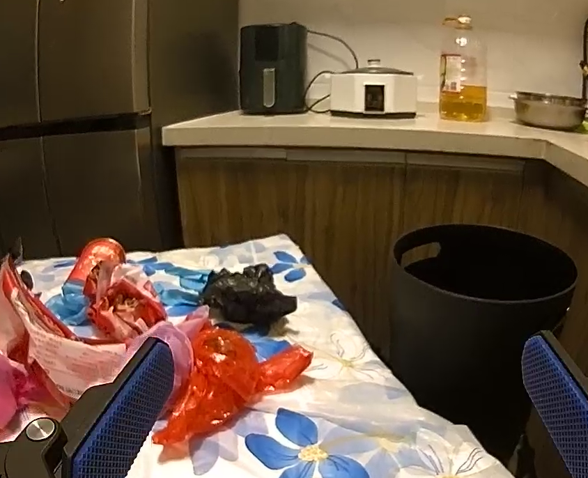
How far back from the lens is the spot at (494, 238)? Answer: 21.4 in.
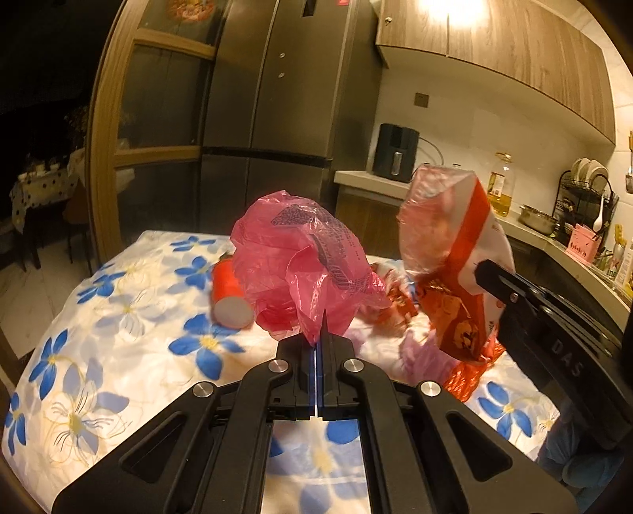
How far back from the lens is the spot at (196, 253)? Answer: 17.7 in.
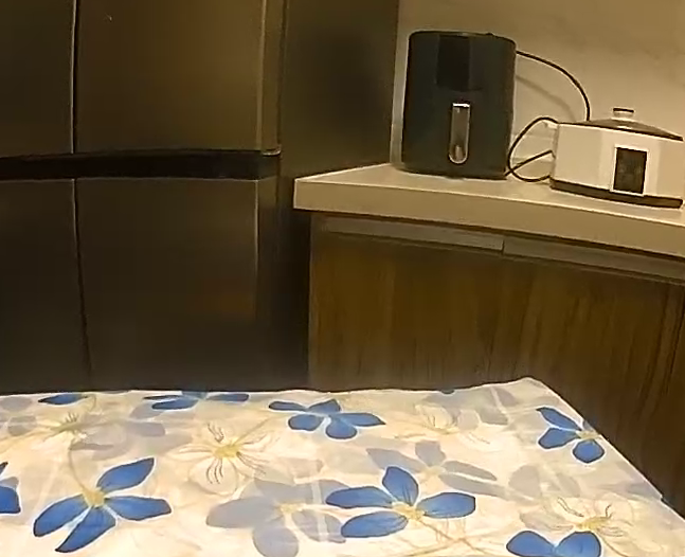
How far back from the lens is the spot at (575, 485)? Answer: 18.7 in.
